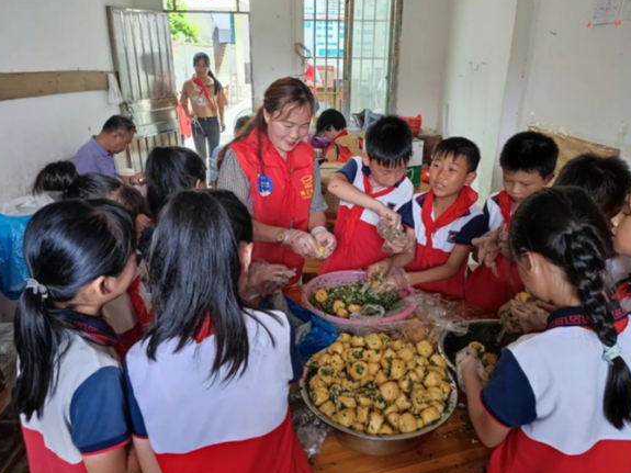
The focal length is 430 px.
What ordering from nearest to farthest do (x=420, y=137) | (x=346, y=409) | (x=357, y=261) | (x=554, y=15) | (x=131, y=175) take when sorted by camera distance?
(x=346, y=409) < (x=357, y=261) < (x=554, y=15) < (x=131, y=175) < (x=420, y=137)

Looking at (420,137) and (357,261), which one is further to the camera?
(420,137)

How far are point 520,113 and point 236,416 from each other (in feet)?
13.0

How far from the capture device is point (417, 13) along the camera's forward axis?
6.02m

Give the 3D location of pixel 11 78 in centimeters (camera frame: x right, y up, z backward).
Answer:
(-236, 123, -338)

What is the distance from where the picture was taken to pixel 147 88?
5899 millimetres

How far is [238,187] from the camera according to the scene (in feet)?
5.92

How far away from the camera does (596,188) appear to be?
1.54 m

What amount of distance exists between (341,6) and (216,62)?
27.3 ft

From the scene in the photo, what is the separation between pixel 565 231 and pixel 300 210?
1.27m

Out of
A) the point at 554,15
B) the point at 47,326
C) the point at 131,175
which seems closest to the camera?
the point at 47,326

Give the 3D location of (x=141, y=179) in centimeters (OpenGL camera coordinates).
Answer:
(-165, 54, -412)

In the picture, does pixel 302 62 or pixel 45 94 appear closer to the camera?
pixel 45 94

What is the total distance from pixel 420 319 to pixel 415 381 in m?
0.36

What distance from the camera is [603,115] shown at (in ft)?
9.08

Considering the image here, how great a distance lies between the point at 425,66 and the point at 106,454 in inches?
256

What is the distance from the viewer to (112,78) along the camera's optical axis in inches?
206

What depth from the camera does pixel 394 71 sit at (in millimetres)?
6331

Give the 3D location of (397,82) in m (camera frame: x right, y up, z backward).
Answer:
(1.22, 2.27, -6.39)

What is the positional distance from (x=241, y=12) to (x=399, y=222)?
18.0 feet

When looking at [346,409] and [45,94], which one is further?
[45,94]

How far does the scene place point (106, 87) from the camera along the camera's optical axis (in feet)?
17.0

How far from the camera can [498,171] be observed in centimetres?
423
